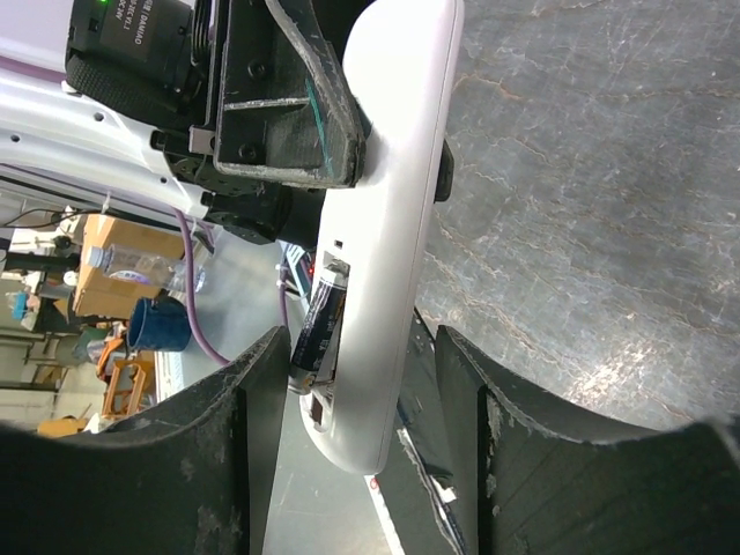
> Looking at the image, does the dark battery at pixel <319, 324> sit to the right of the end effector? Answer yes or no.
no
> Determine whether the remote control at pixel <394, 174> is within 0.08 m of the end-effector fingertips. Answer yes or no.
yes
